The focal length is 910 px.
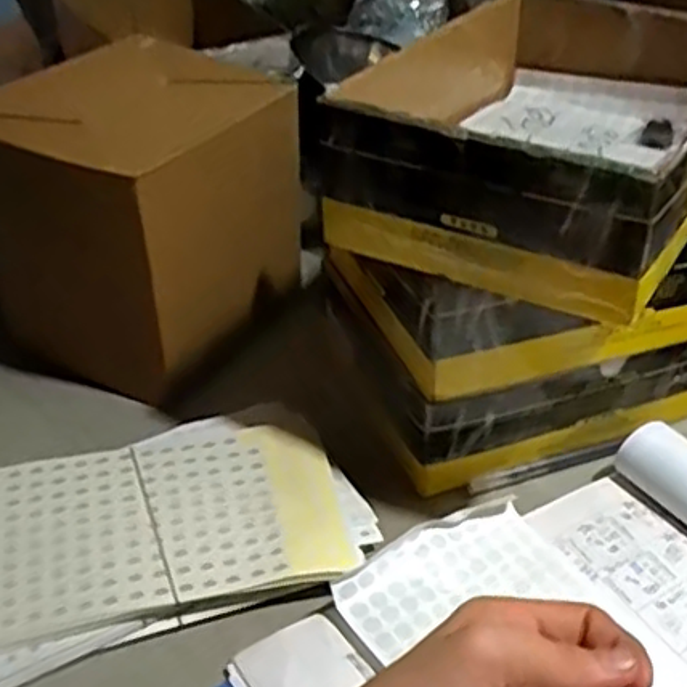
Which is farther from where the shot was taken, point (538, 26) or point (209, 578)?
point (538, 26)

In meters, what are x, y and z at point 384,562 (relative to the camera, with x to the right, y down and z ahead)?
(0.021, 0.115, 0.467)

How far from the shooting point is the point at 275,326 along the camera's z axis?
0.670 meters

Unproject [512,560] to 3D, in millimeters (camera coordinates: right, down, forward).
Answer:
(94, 121, 490)

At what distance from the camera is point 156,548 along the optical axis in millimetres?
479

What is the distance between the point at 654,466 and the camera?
0.514 metres

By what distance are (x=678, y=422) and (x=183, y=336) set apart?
33.0 cm

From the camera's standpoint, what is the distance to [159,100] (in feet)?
2.089

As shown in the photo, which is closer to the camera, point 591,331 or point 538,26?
point 591,331

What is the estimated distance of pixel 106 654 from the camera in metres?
0.448

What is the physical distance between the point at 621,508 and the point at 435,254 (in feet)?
0.629

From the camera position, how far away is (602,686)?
1.068 feet

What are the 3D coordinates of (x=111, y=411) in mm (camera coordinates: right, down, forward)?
(-149, 47, 610)

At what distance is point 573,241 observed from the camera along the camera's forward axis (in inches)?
16.18

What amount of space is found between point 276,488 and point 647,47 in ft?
1.174

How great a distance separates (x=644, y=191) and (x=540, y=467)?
0.221 meters

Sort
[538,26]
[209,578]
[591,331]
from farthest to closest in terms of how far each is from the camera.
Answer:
1. [538,26]
2. [591,331]
3. [209,578]

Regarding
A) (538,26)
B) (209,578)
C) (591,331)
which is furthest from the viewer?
(538,26)

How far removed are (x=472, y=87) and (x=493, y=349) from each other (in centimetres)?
18.9

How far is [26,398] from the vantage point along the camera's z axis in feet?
2.035

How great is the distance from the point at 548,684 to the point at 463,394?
20.5 centimetres

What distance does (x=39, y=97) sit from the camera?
580 mm
